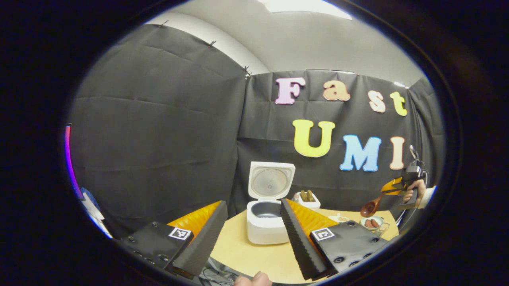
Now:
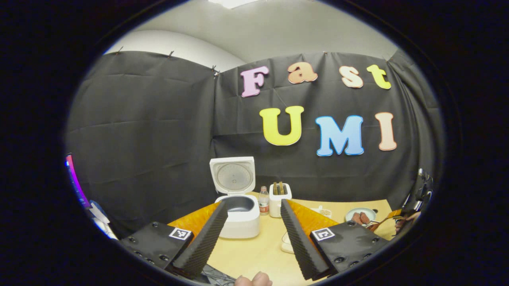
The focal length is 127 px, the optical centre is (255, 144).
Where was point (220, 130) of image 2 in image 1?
[247, 133]
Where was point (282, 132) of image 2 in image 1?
[312, 144]
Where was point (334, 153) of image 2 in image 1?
[354, 169]
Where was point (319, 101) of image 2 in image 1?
[348, 120]
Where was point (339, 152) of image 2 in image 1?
[358, 168]
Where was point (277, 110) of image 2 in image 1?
[311, 123]
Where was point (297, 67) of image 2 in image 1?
[332, 85]
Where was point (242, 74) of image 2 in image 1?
[278, 80]
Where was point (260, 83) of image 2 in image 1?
[295, 93]
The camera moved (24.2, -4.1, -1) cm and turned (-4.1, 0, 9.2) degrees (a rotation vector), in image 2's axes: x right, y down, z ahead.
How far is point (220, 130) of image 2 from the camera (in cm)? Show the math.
Match in image 1: (247, 133)
Lens distortion: small
Corrected for the turn = (247, 133) rotated by (4.1, 0, -9.2) degrees = (245, 125)
Parallax in x = 245 - 220 = 25 px
Pixels from centre = 245 - 255 = -10 px
Depth = (focal length · move right - pixels from centre · move ahead) / parallax = (127 · 24.2 - (-10) · (-1)) / 25 = (3073.4 - 10) / 25 = 3063.4 / 25 = 122.5 cm
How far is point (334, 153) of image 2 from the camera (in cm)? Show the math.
Match in image 1: (354, 169)
Lens distortion: too large to triangulate
Estimated depth ≈ 78.6 cm
